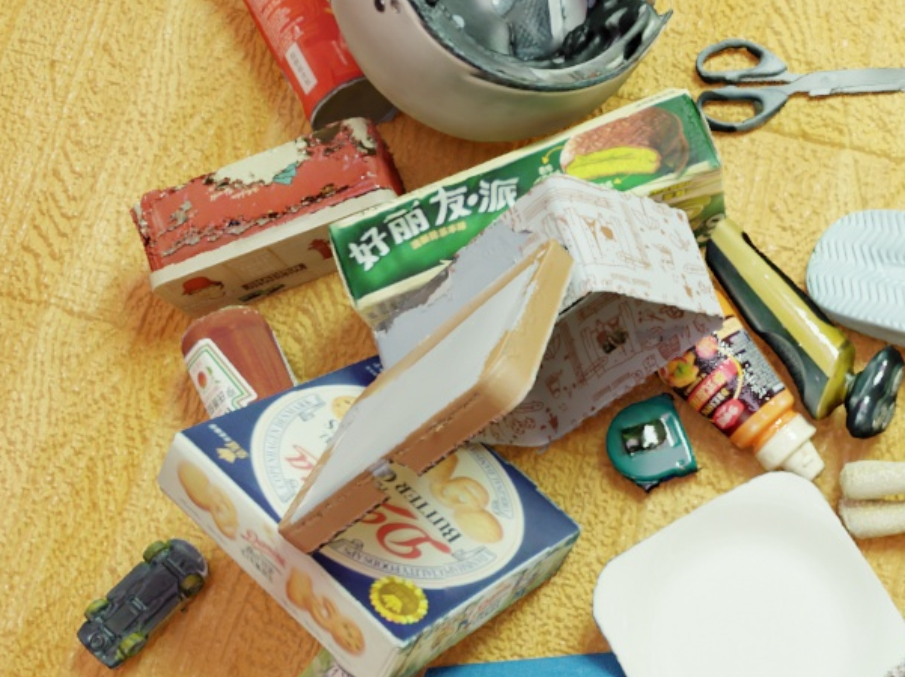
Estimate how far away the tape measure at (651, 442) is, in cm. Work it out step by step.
Edge pixels: (632, 403), (662, 483)
Physical size ≈ 5.4 cm
Size in pixels = sqrt((662 - 632)^2 + (483 - 403)^2) = 85 px
Focal length ≈ 1380 px
Depth = focal length * physical size / size in pixels = 1380 * 5.4 / 85 = 87.7 cm
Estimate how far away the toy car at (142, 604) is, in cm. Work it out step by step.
Edge pixels: (196, 547), (90, 653)
Physical size ≈ 9.6 cm
Size in pixels = sqrt((196 - 90)^2 + (653 - 547)^2) = 150 px
Depth = focal length * physical size / size in pixels = 1380 * 9.6 / 150 = 88.3 cm
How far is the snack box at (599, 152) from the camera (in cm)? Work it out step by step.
Edge pixels: (345, 289), (717, 149)
Physical size ≈ 25.3 cm
Size in pixels = sqrt((717 - 345)^2 + (289 - 149)^2) = 397 px
Depth = focal length * physical size / size in pixels = 1380 * 25.3 / 397 = 87.9 cm
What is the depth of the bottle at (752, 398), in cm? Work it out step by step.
Edge pixels: (707, 335), (810, 481)
Physical size ≈ 11.3 cm
Size in pixels = sqrt((810 - 707)^2 + (481 - 335)^2) = 179 px
Depth = focal length * physical size / size in pixels = 1380 * 11.3 / 179 = 87.1 cm
